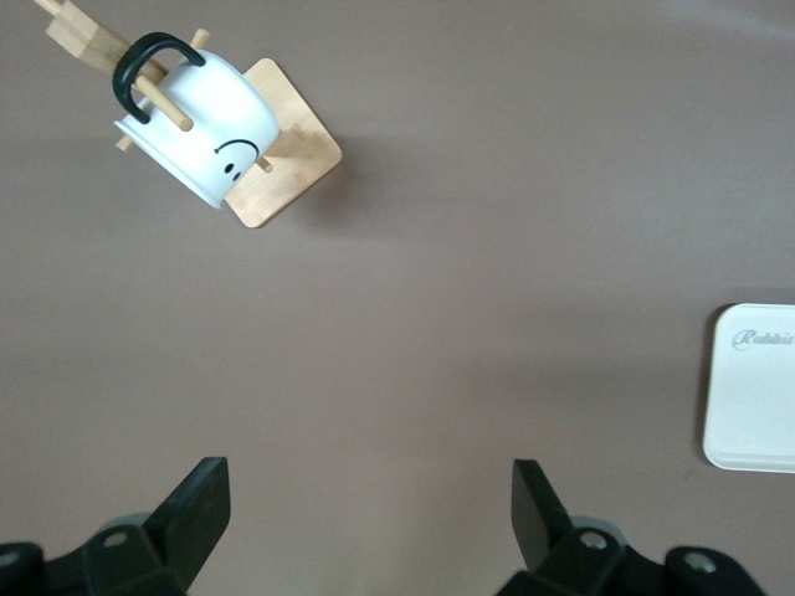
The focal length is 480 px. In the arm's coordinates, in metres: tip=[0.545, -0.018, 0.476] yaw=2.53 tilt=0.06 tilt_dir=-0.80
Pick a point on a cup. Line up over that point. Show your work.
Cup: at (205, 118)
Going straight down, the gripper lands at: (416, 321)
Offset right in the picture ≈ -0.140 m
Offset up in the picture ≈ 0.185 m
Picture right, in the arm's axes = (cos(yaw), sin(yaw)) = (cos(2.53), sin(2.53)) = (-0.819, 0.574)
Picture up, in the arm's axes = (-sin(yaw), cos(yaw)) = (-0.574, -0.819)
Move = offset right × picture right + offset up × picture up = -0.140 × (-0.819, 0.574) + 0.185 × (-0.574, -0.819) = (0.008, -0.232) m
New position = tip + move = (0.545, -0.018) + (0.008, -0.232) = (0.553, -0.250) m
Length of the move = √(0.008² + (-0.232)²) = 0.232 m
Lined up before moving (within 0.02 m)? 0.232 ≥ 0.02, so no
